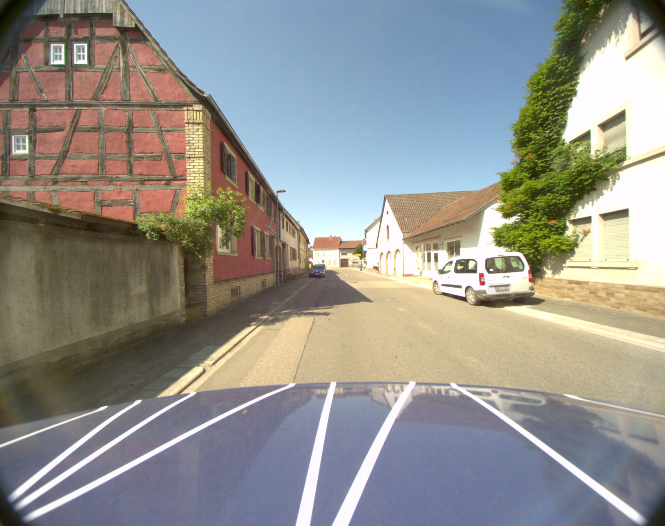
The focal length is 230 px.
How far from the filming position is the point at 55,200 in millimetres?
6522

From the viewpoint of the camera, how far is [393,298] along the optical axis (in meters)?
10.7

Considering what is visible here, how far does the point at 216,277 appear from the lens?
24.8 ft

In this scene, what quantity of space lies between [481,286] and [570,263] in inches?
133

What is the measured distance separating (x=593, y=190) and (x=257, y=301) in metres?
12.2

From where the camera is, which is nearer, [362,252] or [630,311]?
[630,311]

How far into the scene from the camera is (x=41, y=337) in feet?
9.77

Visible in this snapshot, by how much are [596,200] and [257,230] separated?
42.8 ft

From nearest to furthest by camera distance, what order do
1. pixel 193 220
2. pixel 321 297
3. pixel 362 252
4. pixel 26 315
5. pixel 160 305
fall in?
pixel 26 315 → pixel 160 305 → pixel 193 220 → pixel 321 297 → pixel 362 252

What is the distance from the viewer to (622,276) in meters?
6.35

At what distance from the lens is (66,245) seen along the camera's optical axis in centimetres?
327

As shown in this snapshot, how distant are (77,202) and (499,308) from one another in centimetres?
1325

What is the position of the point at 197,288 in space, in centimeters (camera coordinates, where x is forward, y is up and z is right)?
(659, -65, -384)

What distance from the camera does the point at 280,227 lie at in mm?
18967

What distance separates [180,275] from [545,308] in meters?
11.0

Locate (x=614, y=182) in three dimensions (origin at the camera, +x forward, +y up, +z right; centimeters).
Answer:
(650, 229, 781)

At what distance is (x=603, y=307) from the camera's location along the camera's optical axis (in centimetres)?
678

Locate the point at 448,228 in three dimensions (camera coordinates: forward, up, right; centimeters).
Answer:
(1717, 268, 843)

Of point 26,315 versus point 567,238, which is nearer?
point 26,315

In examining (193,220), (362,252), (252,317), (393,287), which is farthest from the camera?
(362,252)

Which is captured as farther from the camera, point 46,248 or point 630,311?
point 630,311

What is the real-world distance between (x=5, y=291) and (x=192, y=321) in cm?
371

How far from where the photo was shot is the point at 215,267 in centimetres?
756
